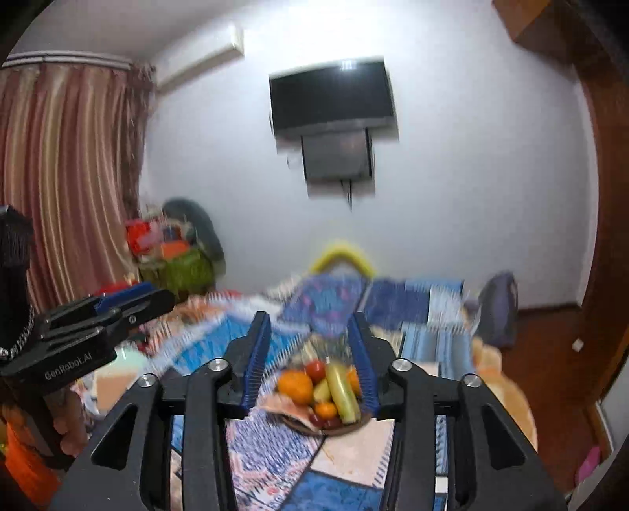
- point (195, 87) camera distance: 1447 mm
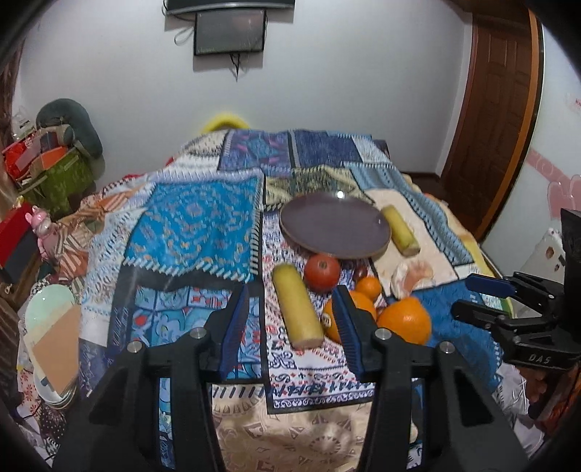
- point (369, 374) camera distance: 61 mm
